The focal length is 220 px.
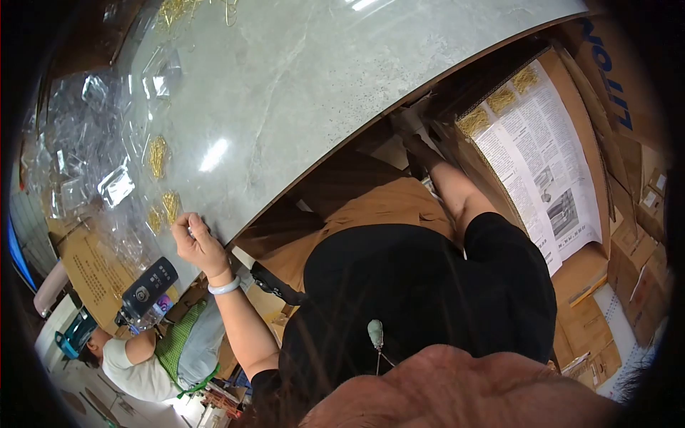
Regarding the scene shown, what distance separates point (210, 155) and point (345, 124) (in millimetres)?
182

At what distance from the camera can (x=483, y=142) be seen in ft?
1.173

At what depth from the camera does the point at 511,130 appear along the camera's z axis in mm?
329

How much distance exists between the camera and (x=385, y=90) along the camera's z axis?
17.3 cm

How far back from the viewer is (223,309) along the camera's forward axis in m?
0.303

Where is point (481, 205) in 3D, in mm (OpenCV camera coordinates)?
(220, -23, 306)

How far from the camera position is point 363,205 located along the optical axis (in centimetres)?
38.2

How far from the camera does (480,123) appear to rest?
1.123ft

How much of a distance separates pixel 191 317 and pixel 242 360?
635 millimetres

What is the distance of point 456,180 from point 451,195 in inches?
1.24

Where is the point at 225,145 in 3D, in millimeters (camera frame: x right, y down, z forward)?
(-147, -91, 230)

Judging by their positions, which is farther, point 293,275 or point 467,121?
point 293,275

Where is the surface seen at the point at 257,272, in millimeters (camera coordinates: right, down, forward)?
(-286, 172, 662)

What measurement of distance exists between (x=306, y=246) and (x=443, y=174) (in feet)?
1.073

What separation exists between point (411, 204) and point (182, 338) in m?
0.943

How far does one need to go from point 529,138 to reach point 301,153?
0.464m

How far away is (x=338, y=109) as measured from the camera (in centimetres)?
19.0

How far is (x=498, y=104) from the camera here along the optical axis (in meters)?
0.309

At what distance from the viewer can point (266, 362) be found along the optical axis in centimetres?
30.6
